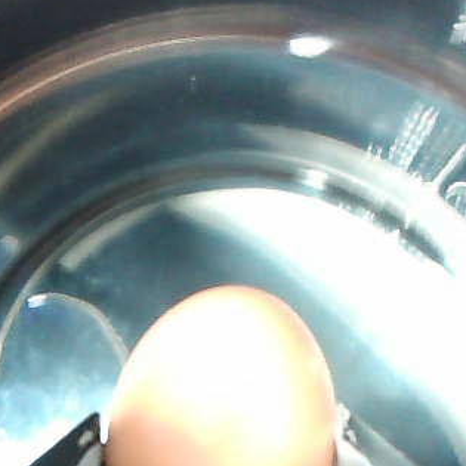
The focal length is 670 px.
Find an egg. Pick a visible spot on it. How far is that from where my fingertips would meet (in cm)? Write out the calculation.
Where the fingertips would meet: pixel (218, 429), depth ≈ 13.4 cm
Egg: pixel (222, 443), depth ≈ 11.1 cm
Forward = object depth - fingertip depth = 11.1 - 13.4 = -2.3 cm
Right of the fingertips ≈ 0.1 cm
Down from the fingertips ≈ -0.2 cm
Total distance = √(forward² + right² + down²) = √((-2.3)² + 0.1² + (-0.2)²) = 2.3 cm
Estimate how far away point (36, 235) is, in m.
0.187
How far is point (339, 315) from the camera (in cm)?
18.7
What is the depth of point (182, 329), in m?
0.122
